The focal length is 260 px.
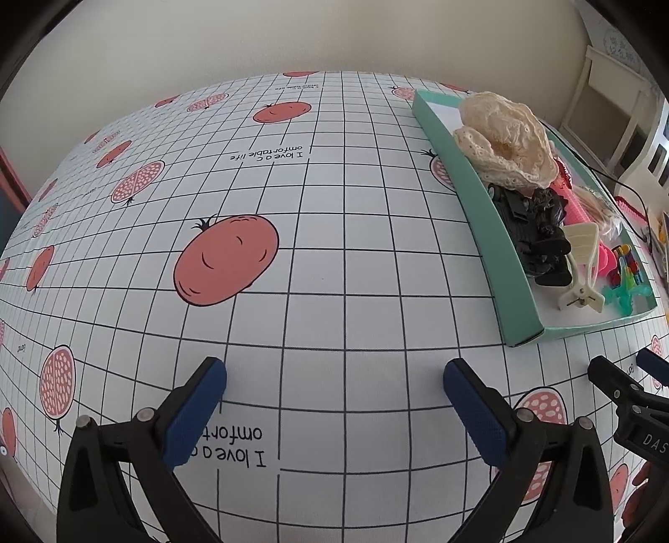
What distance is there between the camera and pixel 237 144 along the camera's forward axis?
0.682ft

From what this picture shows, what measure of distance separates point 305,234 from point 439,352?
0.098m

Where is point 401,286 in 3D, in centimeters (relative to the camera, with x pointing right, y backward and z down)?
(3.5, -13.1, 0.0)

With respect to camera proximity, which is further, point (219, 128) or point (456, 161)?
point (219, 128)

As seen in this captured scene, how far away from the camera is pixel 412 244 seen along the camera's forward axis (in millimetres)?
145

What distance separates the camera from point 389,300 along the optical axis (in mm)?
127

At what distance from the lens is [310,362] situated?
0.113 meters

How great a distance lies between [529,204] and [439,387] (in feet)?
0.442

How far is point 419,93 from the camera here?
21.1cm

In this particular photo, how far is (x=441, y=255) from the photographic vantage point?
0.464ft

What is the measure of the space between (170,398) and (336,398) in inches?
2.68

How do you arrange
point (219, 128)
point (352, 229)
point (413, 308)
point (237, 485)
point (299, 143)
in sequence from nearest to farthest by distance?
point (237, 485) → point (413, 308) → point (352, 229) → point (299, 143) → point (219, 128)

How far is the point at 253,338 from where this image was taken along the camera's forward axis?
11.8 centimetres

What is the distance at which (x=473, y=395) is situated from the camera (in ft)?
0.251

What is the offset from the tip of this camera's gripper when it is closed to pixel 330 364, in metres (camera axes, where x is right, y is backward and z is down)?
(-0.001, 0.018, 0.000)

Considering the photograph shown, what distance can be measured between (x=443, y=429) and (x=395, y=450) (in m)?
0.024

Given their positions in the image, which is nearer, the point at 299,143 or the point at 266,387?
the point at 266,387

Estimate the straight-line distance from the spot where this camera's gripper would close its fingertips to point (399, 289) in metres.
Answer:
0.048

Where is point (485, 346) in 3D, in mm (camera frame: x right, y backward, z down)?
(78, -114, 31)

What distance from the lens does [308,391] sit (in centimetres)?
10.6

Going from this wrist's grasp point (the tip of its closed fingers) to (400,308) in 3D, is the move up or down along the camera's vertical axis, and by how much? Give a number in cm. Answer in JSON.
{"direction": "up", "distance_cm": 2.4}

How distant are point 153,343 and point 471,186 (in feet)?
0.710

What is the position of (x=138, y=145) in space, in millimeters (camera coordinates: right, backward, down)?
(-276, -244, -199)

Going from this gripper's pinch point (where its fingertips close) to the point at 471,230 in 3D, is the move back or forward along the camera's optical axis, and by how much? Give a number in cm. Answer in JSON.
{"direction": "forward", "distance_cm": 2.2}

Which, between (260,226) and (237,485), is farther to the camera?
(260,226)

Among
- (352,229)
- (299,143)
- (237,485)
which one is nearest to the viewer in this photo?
(237,485)

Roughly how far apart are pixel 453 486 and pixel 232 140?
1.030 feet
